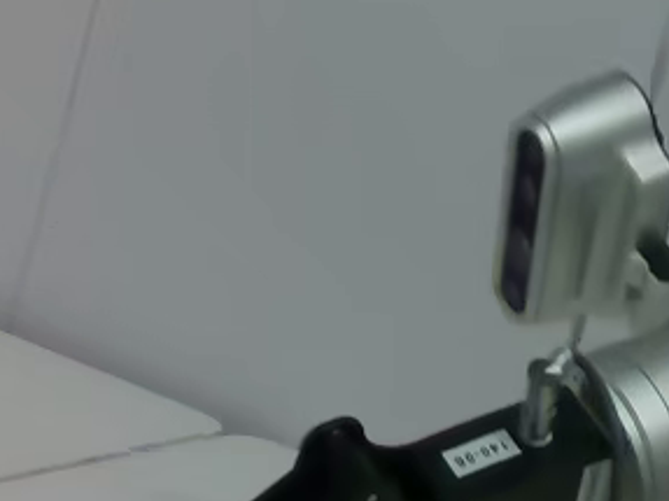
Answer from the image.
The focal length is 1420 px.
Operator: Verify: the point at (50, 469) has smaller depth from the camera than the point at (262, 10).
Robot: Yes
Operator: Verify: the point at (66, 94) has smaller depth from the camera than the point at (194, 455).
Robot: No
Operator: Can you measure the point at (50, 469) to the point at (194, 455)? Use a full sentence.
Robot: A string stretched from the point at (50, 469) to the point at (194, 455) would measure 0.120 m.
